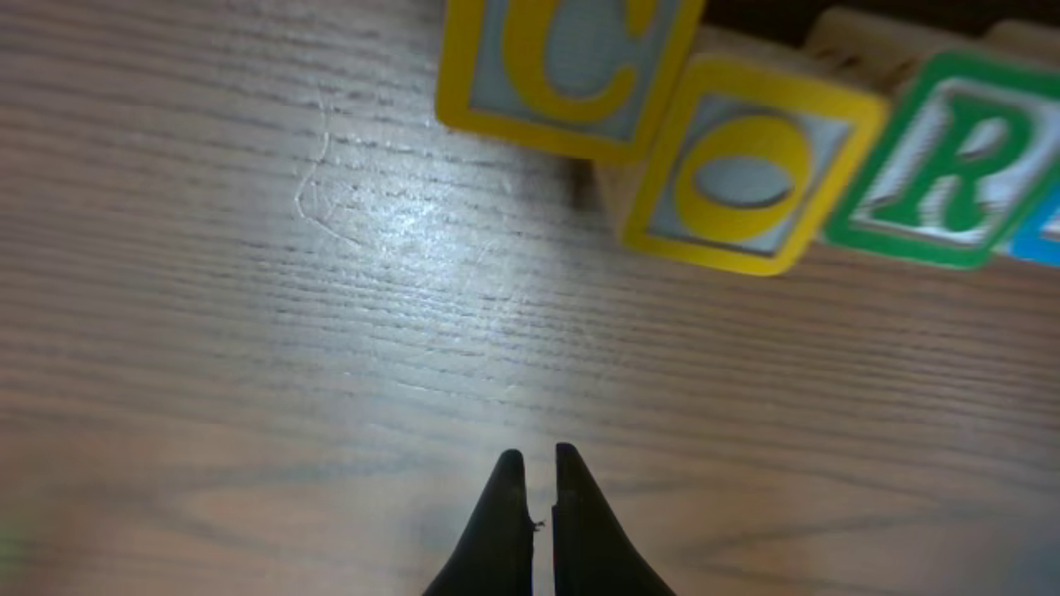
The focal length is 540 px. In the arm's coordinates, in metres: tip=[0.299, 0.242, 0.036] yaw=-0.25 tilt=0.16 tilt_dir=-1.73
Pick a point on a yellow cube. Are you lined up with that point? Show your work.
Yellow cube: at (560, 67)
Going straight down, the gripper lands at: (522, 332)
Gap right in the image ≈ 0.004 m
Gap up in the image ≈ 0.068 m
Image right, in the arm's axes = (cos(yaw), sin(yaw)) = (cos(-0.25), sin(-0.25)) = (0.969, -0.247)
Image up, in the arm's axes = (-sin(yaw), cos(yaw)) = (0.247, 0.969)
Move = gap right × image right + gap up × image up = 0.004 × (0.969, -0.247) + 0.068 × (0.247, 0.969) = (0.021, 0.065) m
Target = tip + move = (0.299, 0.242) + (0.021, 0.065) = (0.320, 0.307) m
Length of the move = √(0.021² + 0.065²) = 0.068 m
Lined up (within 0.02 m)? 0.068 ≥ 0.02, so no
